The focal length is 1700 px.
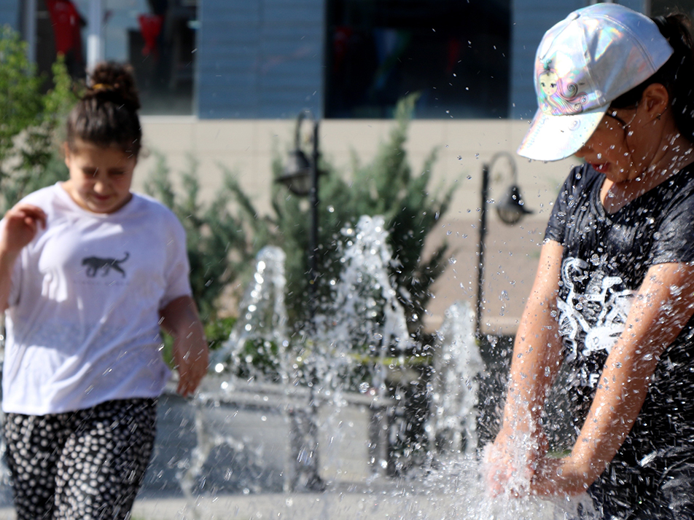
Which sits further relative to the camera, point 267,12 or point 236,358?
point 267,12

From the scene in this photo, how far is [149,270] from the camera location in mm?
3887

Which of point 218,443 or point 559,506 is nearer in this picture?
point 559,506

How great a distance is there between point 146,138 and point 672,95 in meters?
16.1

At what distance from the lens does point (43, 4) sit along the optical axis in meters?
19.3

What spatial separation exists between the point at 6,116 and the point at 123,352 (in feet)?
39.6

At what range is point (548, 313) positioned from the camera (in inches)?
115

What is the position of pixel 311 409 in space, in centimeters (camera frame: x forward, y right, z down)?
(874, -18, 77)

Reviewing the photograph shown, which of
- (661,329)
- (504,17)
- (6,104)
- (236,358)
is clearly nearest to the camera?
(661,329)

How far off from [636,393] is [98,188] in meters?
1.72

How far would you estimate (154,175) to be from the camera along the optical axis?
14755mm

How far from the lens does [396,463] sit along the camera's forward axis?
8.35 m

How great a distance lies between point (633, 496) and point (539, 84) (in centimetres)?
68

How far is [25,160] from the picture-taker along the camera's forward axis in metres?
15.7

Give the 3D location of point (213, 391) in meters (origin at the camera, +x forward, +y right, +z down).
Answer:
(9.23, -0.73, 0.71)

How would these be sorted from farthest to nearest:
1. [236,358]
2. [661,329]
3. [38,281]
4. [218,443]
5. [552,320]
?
[236,358], [218,443], [38,281], [552,320], [661,329]

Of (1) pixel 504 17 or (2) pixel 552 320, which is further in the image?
(1) pixel 504 17

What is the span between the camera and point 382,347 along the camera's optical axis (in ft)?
34.8

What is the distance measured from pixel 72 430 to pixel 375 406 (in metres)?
4.84

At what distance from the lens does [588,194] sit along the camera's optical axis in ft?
9.61

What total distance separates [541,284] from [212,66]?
1571 cm

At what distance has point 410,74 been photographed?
18865 mm

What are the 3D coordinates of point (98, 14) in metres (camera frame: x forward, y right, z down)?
(19.17, -2.80, -2.76)
